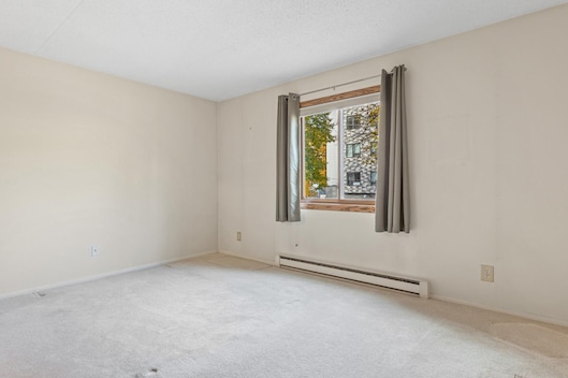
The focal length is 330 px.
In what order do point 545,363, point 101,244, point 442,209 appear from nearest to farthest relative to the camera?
point 545,363 → point 442,209 → point 101,244

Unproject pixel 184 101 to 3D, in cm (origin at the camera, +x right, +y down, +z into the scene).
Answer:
(-143, -125, 458)

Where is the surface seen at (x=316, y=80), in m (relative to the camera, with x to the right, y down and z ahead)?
(0.38, -1.32, 3.93)

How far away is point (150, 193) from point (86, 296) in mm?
1515

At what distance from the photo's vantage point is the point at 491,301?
9.10 ft

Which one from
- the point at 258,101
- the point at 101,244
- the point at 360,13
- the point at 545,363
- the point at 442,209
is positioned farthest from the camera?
the point at 258,101

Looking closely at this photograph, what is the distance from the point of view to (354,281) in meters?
3.52

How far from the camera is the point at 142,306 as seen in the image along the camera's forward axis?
9.18ft

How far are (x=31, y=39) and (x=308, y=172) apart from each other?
10.2 feet

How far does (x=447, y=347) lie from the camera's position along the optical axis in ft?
7.04

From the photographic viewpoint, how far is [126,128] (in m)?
3.93

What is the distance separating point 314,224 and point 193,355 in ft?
7.41

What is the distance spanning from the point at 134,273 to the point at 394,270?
294 centimetres

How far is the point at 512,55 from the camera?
8.70ft

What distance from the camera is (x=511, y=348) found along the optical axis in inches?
84.2

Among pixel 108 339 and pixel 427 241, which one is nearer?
pixel 108 339

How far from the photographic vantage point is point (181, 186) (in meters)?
4.56

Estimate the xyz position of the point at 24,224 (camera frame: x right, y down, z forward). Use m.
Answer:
(-2.56, 0.35, 3.13)

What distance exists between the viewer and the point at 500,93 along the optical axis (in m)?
2.71

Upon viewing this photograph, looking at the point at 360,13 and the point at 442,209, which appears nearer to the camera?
the point at 360,13

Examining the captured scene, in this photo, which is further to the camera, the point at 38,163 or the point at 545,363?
the point at 38,163

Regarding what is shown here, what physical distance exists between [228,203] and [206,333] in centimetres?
279

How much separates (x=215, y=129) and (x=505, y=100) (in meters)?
3.71
